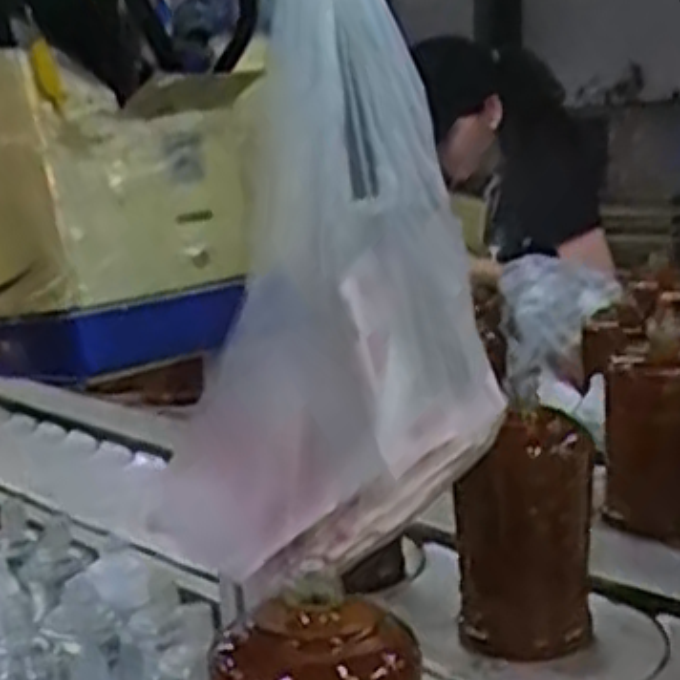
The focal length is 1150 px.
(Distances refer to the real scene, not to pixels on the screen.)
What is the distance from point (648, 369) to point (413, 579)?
10.71 inches

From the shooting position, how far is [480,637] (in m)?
0.768

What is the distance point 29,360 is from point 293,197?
0.463ft

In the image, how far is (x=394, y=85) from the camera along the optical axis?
0.556 metres

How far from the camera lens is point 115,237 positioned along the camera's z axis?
51.2cm

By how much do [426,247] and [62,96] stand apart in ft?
0.590

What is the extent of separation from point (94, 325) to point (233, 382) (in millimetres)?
80

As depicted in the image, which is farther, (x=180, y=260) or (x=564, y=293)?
(x=564, y=293)

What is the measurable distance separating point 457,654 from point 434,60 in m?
1.436

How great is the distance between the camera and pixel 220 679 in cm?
50.3

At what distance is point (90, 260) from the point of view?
49.7 centimetres

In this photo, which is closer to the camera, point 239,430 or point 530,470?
point 239,430

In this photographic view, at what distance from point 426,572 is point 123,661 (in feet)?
1.035

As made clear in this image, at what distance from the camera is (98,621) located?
68.5cm

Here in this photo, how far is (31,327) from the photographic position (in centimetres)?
51.5

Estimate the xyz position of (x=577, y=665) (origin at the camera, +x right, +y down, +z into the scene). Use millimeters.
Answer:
(157, 214, 743)

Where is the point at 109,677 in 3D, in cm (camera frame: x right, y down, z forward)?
(-14.5, 21.1, 70.8)

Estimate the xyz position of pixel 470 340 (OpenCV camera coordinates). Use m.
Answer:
(0.065, 0.001, 0.575)

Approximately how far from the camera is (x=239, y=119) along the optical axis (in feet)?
1.782

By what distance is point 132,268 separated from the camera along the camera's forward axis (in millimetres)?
512

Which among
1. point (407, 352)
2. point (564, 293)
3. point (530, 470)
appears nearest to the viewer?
point (407, 352)

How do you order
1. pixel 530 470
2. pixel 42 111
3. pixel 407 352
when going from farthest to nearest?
1. pixel 530 470
2. pixel 407 352
3. pixel 42 111

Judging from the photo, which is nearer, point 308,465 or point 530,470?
point 308,465
